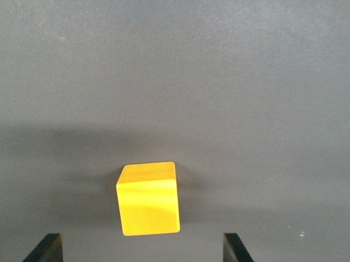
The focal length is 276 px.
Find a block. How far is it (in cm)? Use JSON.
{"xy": [150, 198], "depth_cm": 22.7}
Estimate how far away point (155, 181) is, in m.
0.225
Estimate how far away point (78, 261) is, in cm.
30.4
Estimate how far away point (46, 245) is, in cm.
13.3
